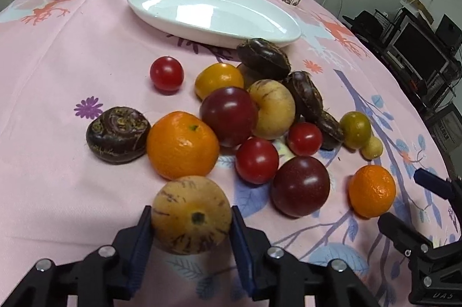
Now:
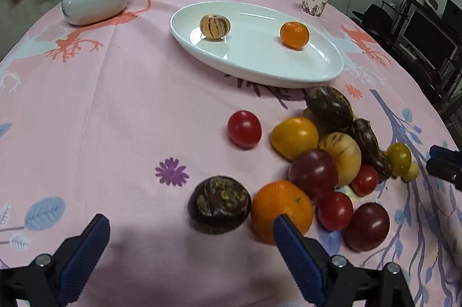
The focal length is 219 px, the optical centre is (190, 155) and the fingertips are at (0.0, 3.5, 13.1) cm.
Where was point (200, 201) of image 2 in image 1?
[96, 124]
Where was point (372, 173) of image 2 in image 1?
[314, 132]
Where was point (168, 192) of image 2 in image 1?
[80, 123]
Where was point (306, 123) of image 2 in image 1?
[232, 69]
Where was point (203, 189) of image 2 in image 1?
[102, 115]
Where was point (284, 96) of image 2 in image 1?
[224, 56]
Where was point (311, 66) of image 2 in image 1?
[256, 29]
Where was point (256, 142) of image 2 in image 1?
[178, 87]
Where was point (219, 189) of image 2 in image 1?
[117, 115]
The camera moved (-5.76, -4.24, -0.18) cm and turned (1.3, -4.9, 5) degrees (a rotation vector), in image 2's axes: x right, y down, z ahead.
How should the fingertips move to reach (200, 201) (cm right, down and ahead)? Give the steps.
Match in image 1: (96, 124)
Lens distortion: too large to triangulate
Depth ≈ 13.9 cm
Right of the camera = (x − centre x) × depth / focal length = (200 − 190) × 13.9 / 219 = 0.6 cm
Down from the camera = (y − centre y) × depth / focal length = (201 − 155) × 13.9 / 219 = 2.9 cm
Offset = (right, down, depth) − fingertips = (0.6, 2.9, 13.9) − (0.0, 3.5, 13.1) = (0.6, -0.6, 0.8) cm
Between the fingers? maybe
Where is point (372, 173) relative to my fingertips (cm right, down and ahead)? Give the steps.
Match in image 1: (314, 132)
Lens distortion: too large to triangulate
Depth ≈ 14.9 cm
Right of the camera ≈ 16.7 cm
Down from the camera ≈ 1.7 cm
Offset = (right, down, depth) − fingertips = (16.7, 1.7, 14.9) − (0.0, 3.5, 13.1) = (16.7, -1.8, 1.8) cm
Between the fingers? no
